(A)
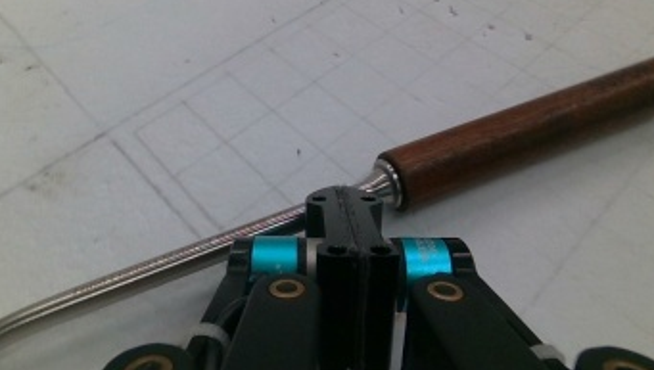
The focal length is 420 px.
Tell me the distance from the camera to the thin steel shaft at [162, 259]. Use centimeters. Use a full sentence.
The thin steel shaft at [162, 259] has a depth from the camera of 10.7 centimeters.
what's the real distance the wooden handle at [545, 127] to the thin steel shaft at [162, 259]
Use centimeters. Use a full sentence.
The 3D distance between the wooden handle at [545, 127] and the thin steel shaft at [162, 259] comes to 11.7 centimeters.
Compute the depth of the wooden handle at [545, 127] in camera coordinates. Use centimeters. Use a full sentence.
From where the picture was taken, the wooden handle at [545, 127] is about 12.9 centimeters away.
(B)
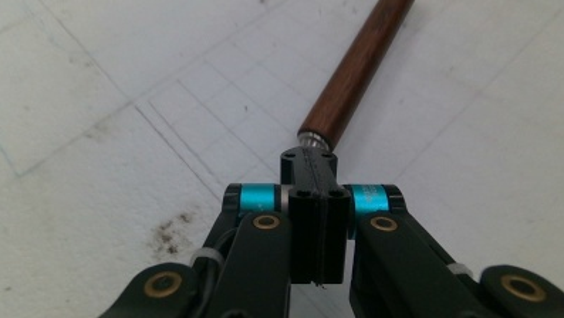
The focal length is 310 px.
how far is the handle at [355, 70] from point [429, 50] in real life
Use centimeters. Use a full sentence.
Point [429, 50] and the handle at [355, 70] are 5.1 centimeters apart.
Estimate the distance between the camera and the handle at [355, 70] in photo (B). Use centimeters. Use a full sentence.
In camera coordinates, the handle at [355, 70] in photo (B) has a depth of 14.6 centimeters.
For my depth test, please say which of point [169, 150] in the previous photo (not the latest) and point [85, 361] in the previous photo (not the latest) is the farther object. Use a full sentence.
Comparing point [85, 361] in the previous photo (not the latest) and point [169, 150] in the previous photo (not the latest), the more distant object is point [169, 150] in the previous photo (not the latest).
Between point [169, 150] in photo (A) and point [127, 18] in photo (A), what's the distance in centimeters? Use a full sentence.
The distance separating point [169, 150] in photo (A) and point [127, 18] in photo (A) is roughly 7.3 centimeters.
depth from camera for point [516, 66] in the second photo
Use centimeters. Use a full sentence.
Along the camera's viewing axis, point [516, 66] in the second photo is 15.6 centimeters out.
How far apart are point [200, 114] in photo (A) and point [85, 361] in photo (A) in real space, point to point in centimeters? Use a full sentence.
Point [85, 361] in photo (A) lies at a distance from point [200, 114] in photo (A) of about 8.1 centimeters.
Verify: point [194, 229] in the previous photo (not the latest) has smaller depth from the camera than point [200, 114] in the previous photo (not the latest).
yes
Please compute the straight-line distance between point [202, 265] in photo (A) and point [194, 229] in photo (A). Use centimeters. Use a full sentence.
distance from point [202, 265] in photo (A) to point [194, 229] in photo (A) is roughly 1.1 centimeters
